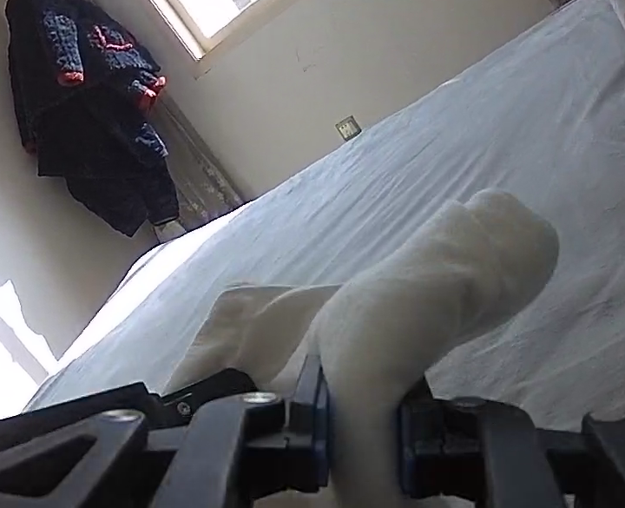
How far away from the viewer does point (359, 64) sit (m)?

2.55

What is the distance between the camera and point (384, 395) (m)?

0.11

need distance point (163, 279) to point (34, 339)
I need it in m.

0.90

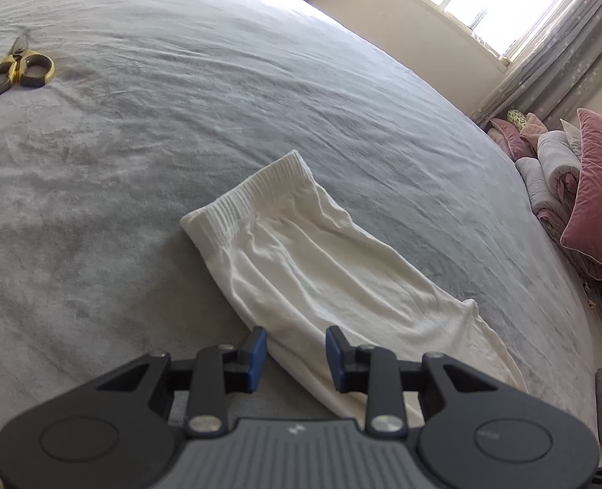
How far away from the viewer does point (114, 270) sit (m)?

0.15

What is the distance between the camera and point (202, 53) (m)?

0.36

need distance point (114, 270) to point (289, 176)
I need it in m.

0.13

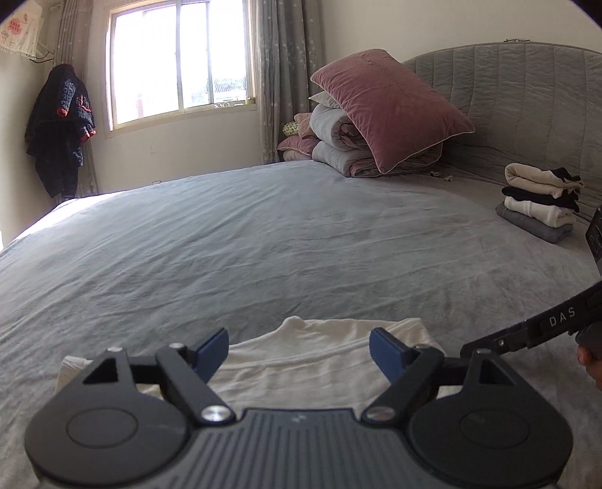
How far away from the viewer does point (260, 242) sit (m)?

0.51

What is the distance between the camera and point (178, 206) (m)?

0.81

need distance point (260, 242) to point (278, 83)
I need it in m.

2.20

